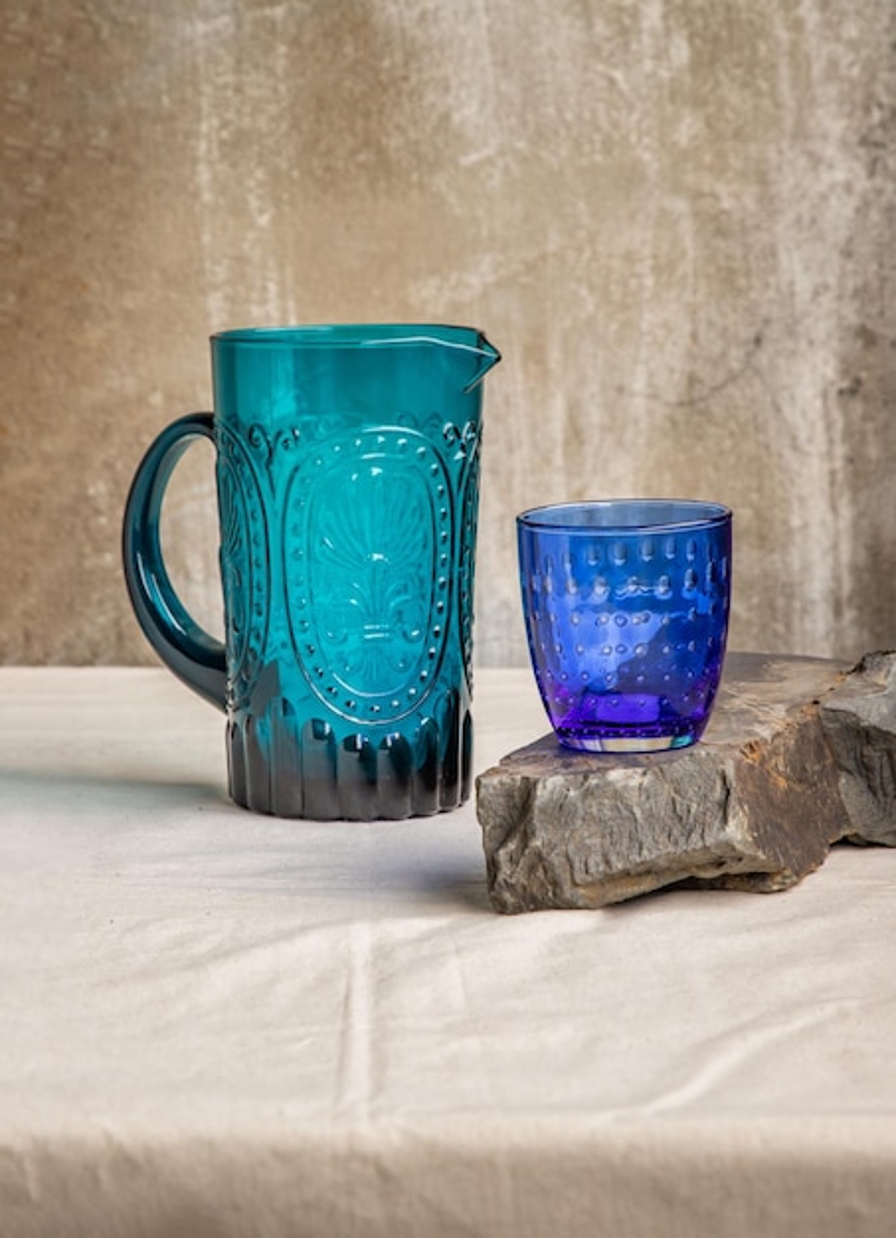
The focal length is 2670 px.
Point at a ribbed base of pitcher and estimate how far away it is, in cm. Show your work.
Location: (349, 768)
Edges: (228, 764), (471, 770)
Apparent span = √((471 - 228)² + (770 - 764)²) = 243 px
Physical span ≈ 10.1 cm
Distance = focal length × physical span / apparent span = 2670 × 10.1 / 243 = 111.0 cm
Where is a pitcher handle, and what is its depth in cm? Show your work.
Location: (155, 576)
Edges: (163, 430), (194, 691)
Apparent span = √((194 - 163)² + (691 - 430)²) = 263 px
Physical span ≈ 11.4 cm
Distance = focal length × physical span / apparent span = 2670 × 11.4 / 263 = 115.7 cm
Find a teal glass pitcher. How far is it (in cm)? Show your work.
Location: (333, 566)
Edges: (333, 329), (333, 815)
Apparent span = 815 - 329 = 486 px
Physical span ≈ 20.0 cm
Distance = focal length × physical span / apparent span = 2670 × 20.0 / 486 = 109.9 cm
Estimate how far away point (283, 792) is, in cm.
111.8
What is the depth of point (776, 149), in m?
1.509
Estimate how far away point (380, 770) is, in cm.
110.8
